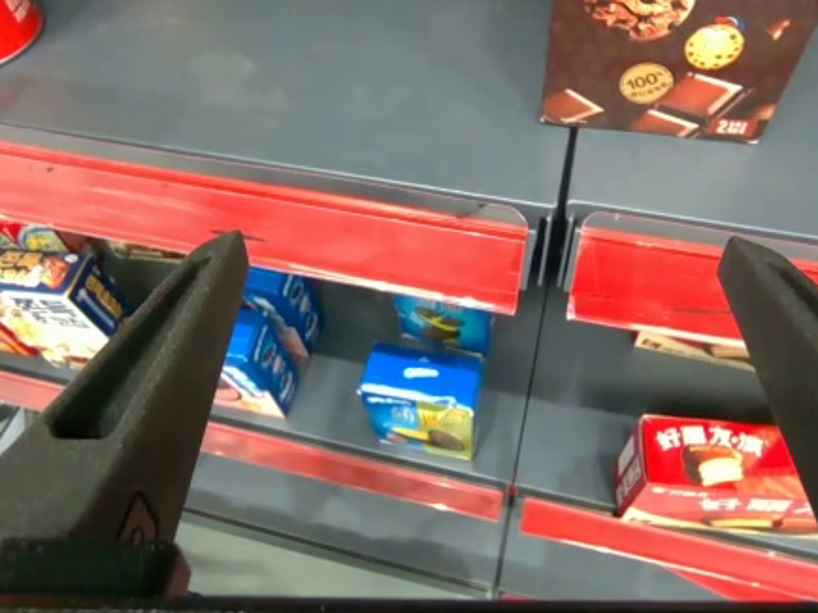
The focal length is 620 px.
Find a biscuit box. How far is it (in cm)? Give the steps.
Position in the image: (694, 29)
Edges: (548, 20), (809, 39)
Size in the image = sqrt((809 - 548)**2 + (39 - 20)**2) = 262 px
Real size ~ 9.1 cm
Depth = focal length * real size / size in the image = 620 * 9.1 / 262 = 21.5 cm
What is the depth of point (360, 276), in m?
0.276
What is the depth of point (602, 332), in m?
0.672
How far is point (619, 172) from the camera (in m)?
0.253
